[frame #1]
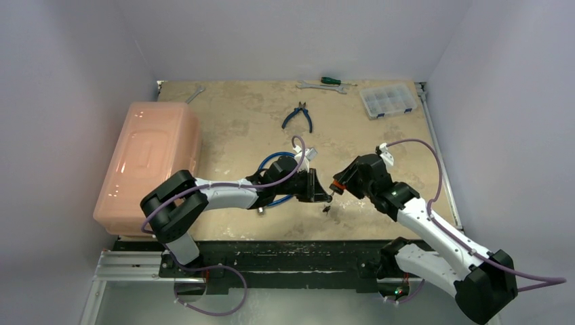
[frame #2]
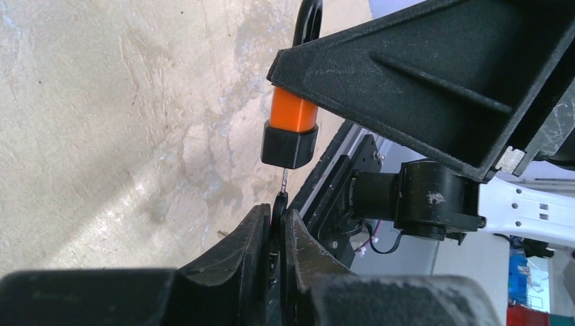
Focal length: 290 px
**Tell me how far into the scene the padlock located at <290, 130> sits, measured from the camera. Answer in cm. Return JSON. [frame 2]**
{"answer_cm": 12}

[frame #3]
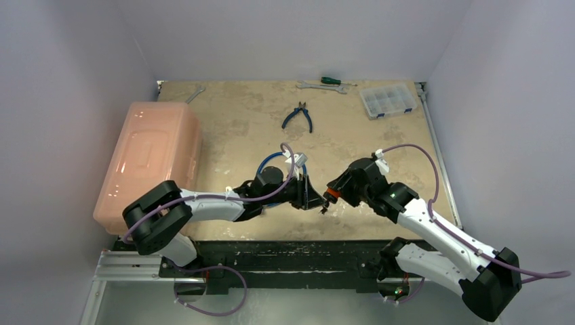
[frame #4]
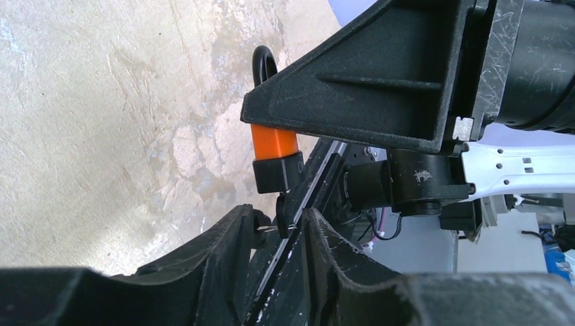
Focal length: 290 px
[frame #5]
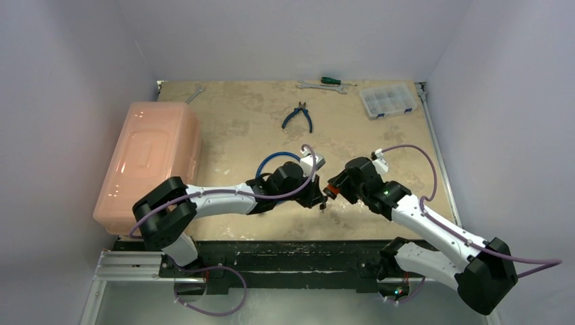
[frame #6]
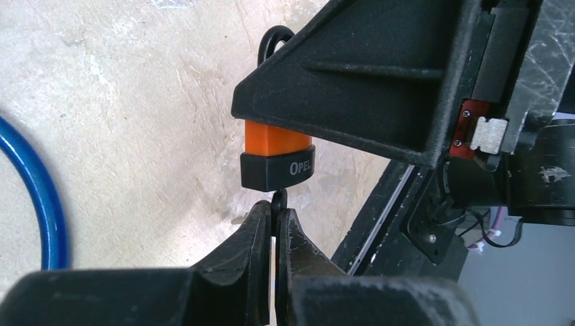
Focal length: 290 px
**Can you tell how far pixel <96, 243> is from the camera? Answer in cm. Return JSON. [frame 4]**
{"answer_cm": 18}

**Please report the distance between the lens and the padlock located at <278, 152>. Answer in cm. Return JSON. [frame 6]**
{"answer_cm": 13}

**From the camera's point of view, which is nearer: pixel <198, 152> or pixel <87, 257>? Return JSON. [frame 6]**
{"answer": "pixel <87, 257>"}

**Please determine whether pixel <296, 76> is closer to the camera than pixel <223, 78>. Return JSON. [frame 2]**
{"answer": true}

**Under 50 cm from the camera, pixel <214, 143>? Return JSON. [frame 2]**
{"answer": true}

